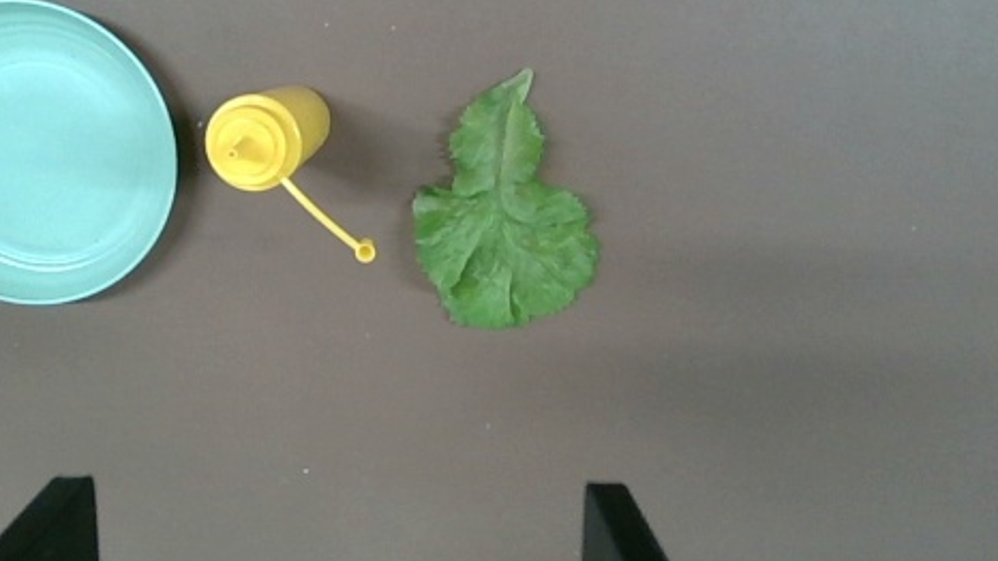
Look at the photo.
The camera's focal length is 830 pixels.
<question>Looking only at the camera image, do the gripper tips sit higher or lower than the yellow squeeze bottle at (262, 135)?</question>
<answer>lower</answer>
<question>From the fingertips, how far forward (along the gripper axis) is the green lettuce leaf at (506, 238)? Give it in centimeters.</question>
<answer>38.3</answer>
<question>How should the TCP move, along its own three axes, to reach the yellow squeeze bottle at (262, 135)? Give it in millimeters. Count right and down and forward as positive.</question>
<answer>-54, -62, 240</answer>
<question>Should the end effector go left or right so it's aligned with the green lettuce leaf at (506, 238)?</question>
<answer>right</answer>
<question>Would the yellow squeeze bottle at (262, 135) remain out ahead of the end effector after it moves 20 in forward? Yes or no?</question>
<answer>no</answer>
